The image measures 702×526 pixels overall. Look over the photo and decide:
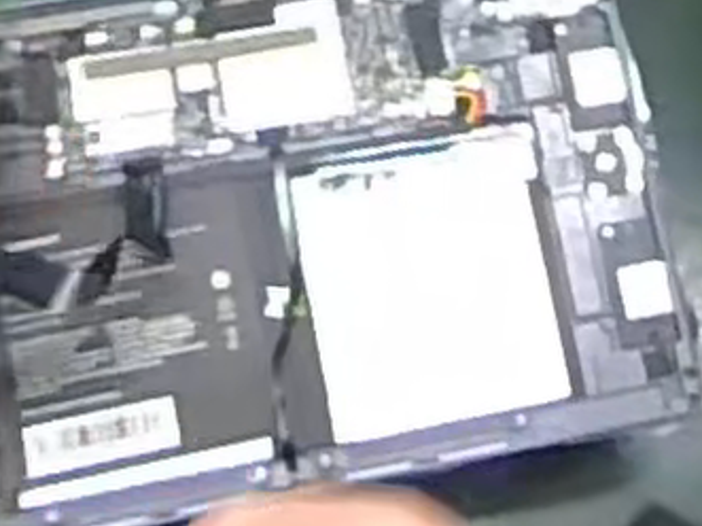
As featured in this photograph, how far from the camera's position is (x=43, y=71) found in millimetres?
479

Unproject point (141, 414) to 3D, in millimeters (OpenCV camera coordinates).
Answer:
(-62, 45, 459)

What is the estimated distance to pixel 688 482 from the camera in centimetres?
56.1

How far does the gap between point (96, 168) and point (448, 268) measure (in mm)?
163

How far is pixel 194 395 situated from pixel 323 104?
99mm

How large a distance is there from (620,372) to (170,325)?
13.9 centimetres

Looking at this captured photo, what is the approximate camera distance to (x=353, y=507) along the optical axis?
37.7cm

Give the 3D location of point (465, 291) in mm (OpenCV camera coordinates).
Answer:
(44, 11, 582)

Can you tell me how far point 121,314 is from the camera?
46.5cm

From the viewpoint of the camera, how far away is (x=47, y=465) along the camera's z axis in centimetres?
45.8

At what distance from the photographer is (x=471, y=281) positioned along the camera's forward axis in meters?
0.582

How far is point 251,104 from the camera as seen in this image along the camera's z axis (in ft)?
1.573

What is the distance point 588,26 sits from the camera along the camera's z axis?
48.5 centimetres

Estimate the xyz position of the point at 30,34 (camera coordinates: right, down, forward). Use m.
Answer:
(-0.100, -0.072, 0.481)

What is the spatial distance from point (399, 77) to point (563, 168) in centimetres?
6.0

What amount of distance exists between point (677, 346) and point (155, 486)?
0.164m

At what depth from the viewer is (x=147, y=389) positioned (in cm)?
46.3

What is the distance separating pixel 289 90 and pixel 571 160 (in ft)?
0.304
